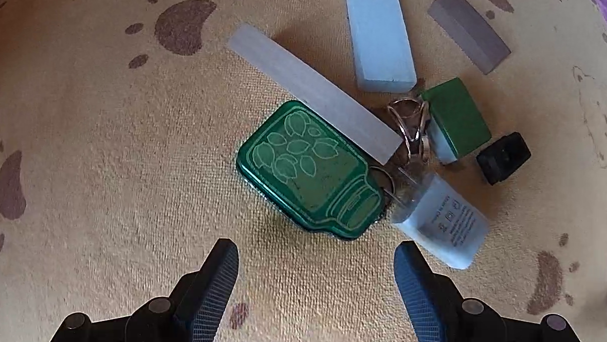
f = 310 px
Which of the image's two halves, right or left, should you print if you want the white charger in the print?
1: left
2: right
2

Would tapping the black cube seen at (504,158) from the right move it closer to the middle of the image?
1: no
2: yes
2

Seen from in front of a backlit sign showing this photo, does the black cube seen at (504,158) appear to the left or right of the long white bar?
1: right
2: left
1

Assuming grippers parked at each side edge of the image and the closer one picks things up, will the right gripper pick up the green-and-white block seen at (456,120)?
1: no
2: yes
2

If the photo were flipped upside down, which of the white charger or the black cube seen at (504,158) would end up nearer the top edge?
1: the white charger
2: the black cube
1

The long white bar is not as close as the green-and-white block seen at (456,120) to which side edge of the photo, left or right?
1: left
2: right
2

